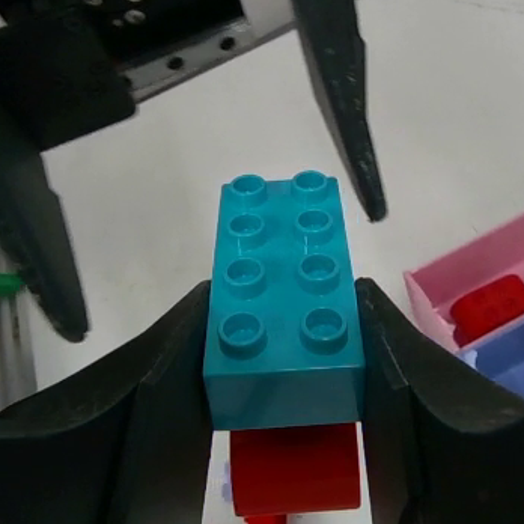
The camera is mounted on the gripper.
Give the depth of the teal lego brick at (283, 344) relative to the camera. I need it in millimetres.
Looks like 119mm.
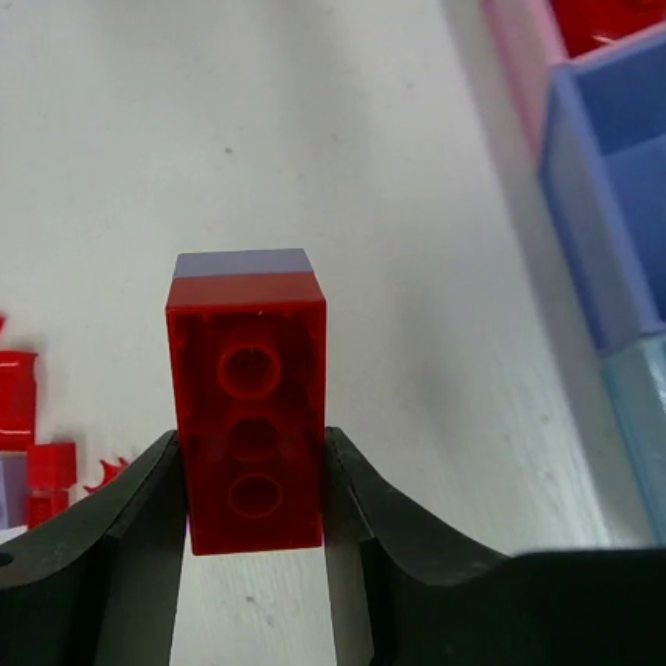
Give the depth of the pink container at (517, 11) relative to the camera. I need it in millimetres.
Looks like 182mm.
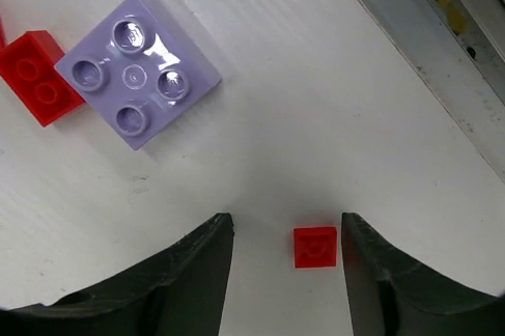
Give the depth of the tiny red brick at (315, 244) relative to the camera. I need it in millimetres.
Looks like 151mm.
